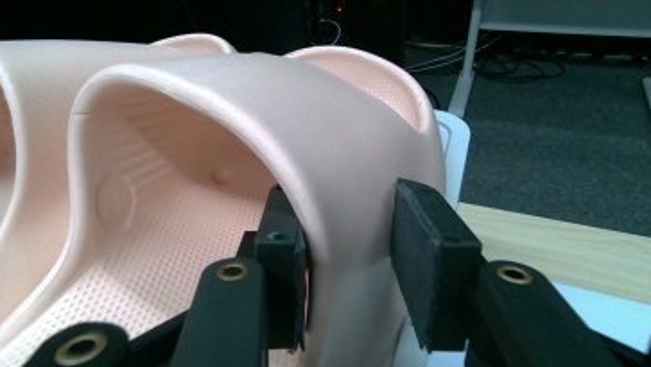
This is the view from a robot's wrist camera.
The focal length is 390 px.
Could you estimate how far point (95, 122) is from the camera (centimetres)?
12.4
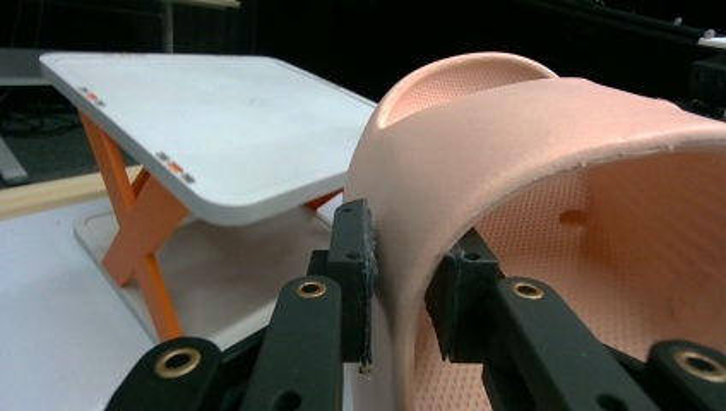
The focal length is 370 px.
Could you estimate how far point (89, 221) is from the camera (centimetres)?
37.5
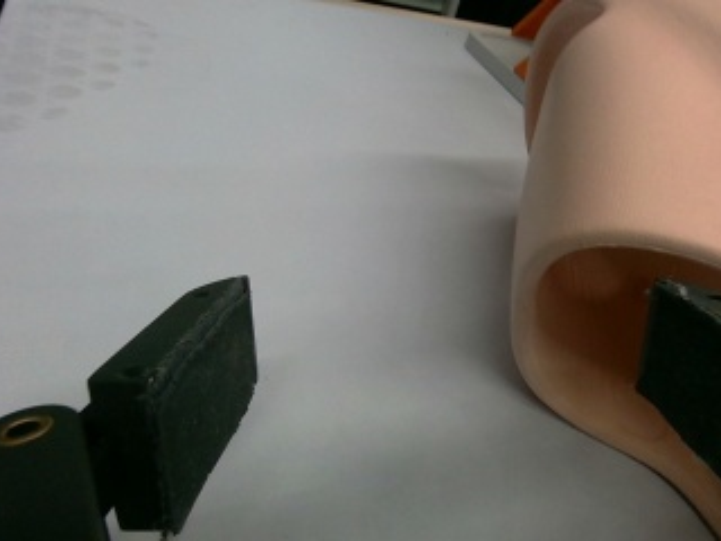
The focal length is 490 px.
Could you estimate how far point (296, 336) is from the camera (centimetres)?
14.5
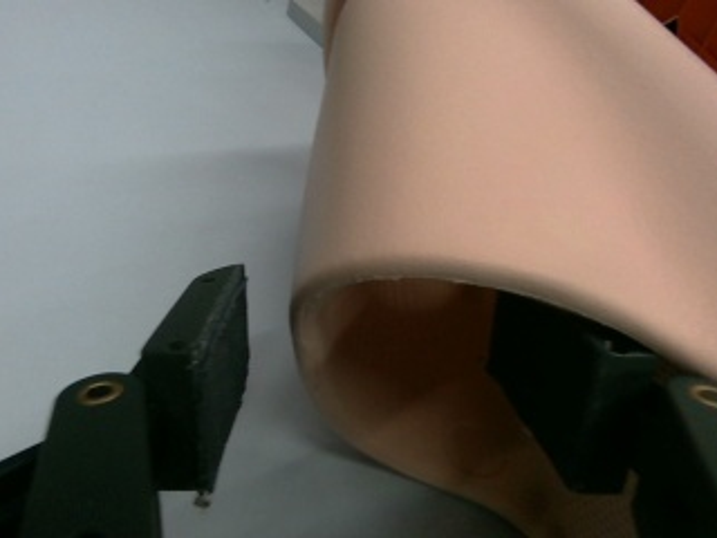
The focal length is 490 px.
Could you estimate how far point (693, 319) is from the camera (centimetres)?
7.4
